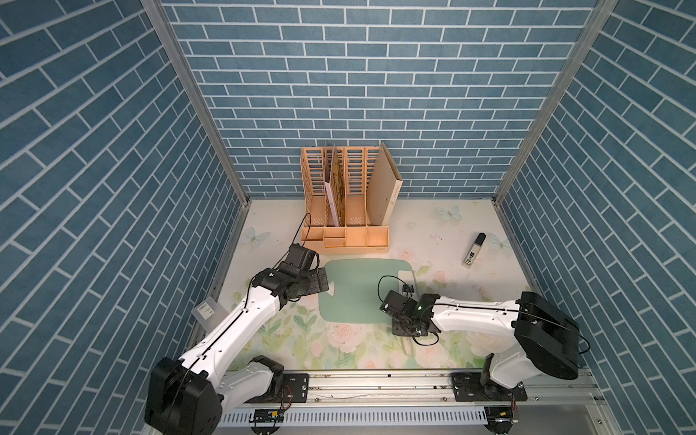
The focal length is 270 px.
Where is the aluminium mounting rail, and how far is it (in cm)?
(418, 402), 74.2 cm
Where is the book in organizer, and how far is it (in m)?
(334, 189), 0.911 m
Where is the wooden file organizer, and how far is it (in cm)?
(336, 202), 95.2 cm
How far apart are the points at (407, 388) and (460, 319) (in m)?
0.361
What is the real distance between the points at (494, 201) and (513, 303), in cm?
88.3
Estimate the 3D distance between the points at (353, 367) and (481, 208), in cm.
86.5
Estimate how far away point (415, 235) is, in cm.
111.3
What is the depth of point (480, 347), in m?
0.831
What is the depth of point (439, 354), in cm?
81.8
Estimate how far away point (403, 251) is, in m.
1.054
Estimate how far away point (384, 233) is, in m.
1.028
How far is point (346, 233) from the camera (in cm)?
101.1
